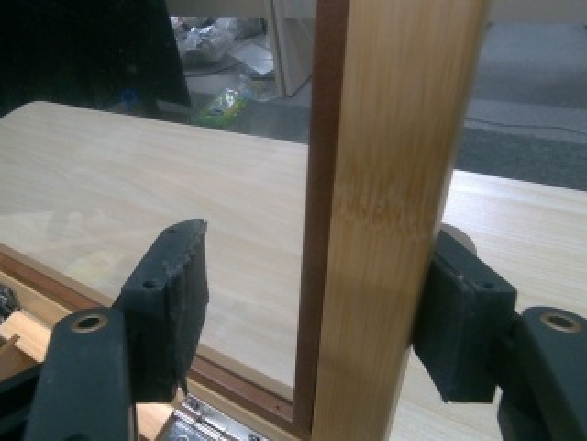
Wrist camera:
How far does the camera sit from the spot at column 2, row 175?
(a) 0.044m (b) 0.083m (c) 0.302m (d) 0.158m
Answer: d
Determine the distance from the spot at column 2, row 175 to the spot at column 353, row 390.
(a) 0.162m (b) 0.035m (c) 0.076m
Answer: a
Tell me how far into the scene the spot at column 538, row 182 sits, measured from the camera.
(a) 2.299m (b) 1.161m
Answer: b
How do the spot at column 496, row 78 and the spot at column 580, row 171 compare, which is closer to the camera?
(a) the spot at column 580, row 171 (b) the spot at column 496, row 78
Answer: a
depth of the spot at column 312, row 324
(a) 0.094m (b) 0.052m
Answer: a
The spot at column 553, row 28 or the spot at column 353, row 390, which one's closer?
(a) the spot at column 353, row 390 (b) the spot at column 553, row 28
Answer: a
